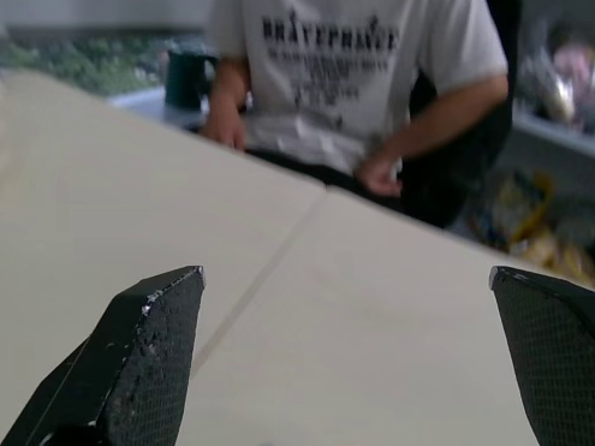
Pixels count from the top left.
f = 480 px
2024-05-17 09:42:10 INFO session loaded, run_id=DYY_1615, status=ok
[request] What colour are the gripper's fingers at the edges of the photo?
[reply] Black
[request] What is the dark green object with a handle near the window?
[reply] It looks like a mug.
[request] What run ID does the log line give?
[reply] DYY_1615
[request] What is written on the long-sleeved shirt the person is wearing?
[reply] The shirt is actually short-sleeved, and the large word across its chest looks like "BRAVEPRANCE", though it is blurry.
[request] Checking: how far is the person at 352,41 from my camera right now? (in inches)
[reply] Approx. 35.7 inches.
